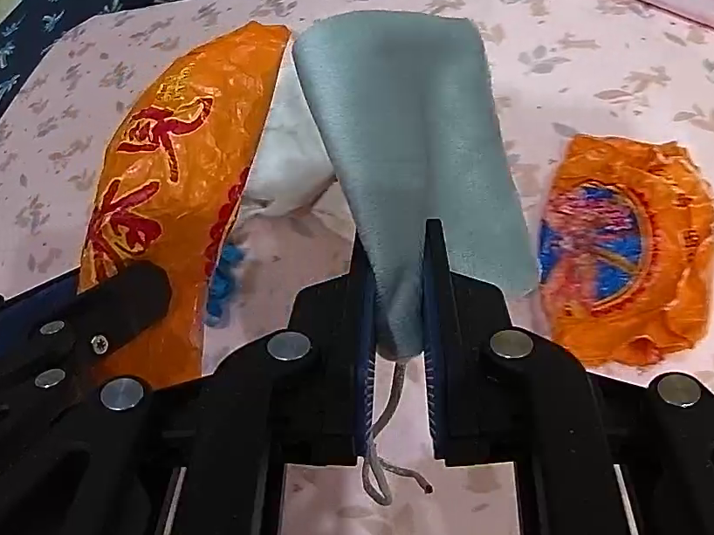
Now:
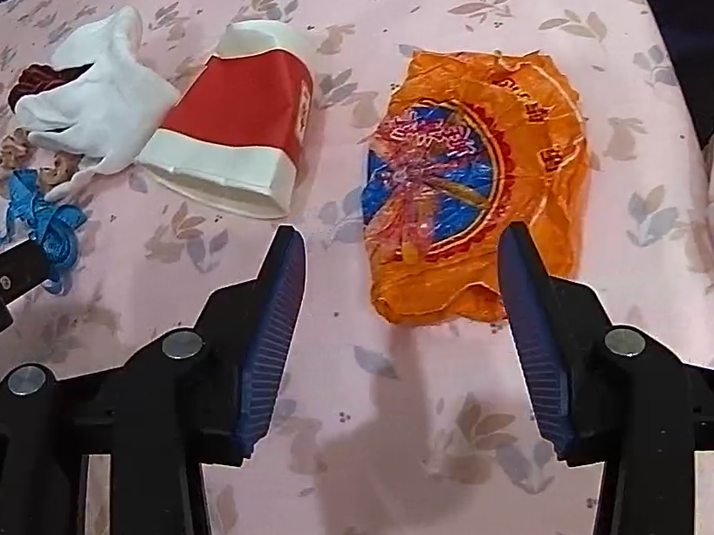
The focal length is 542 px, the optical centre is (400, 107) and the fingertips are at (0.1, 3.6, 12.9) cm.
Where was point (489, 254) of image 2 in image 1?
[642, 313]
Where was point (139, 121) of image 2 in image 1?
[312, 172]
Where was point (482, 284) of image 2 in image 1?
[645, 337]
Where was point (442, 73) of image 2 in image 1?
[597, 155]
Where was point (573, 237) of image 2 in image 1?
[708, 302]
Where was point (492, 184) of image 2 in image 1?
[641, 255]
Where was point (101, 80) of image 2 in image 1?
[279, 129]
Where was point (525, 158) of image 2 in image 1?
[669, 235]
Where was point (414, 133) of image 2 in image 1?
[581, 208]
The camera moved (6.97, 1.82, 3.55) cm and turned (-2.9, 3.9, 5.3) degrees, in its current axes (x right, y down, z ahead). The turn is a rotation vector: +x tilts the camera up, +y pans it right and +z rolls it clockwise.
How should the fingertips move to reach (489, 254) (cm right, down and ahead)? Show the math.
Match in image 1: (642, 313)
Lens distortion: too large to triangulate
Estimated depth ≈ 19.2 cm
Right of the camera ≈ 3.3 cm
Down from the camera ≈ 5.4 cm
From the fingertips = (right, down, depth) − fingertips = (3.3, 5.4, 19.2) − (0.1, 3.6, 12.9) = (3.2, 1.8, 6.3) cm
Is that point where the fingertips would close? no
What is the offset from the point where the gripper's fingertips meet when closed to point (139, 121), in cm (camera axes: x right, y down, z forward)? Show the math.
Match in image 1: (312, 172)
Lens distortion: too large to triangulate
Estimated depth ≈ 25.2 cm
Right of the camera ≈ -13.3 cm
Down from the camera ≈ 0.7 cm
From the fingertips = (right, down, depth) − fingertips = (-13.3, 0.7, 25.2) − (0.1, 3.6, 12.9) = (-13.4, -2.9, 12.3) cm
Is that point where the fingertips would close? no
